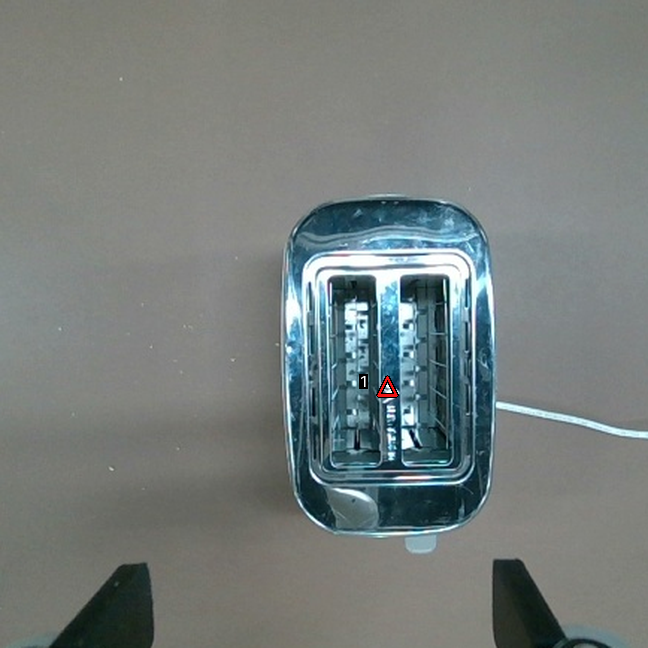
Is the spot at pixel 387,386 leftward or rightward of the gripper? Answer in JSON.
{"result": "right"}

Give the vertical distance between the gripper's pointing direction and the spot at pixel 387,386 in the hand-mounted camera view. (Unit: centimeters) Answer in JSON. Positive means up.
{"up_cm": 1.1}

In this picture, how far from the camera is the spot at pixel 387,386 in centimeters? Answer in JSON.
{"result_cm": 42.1}

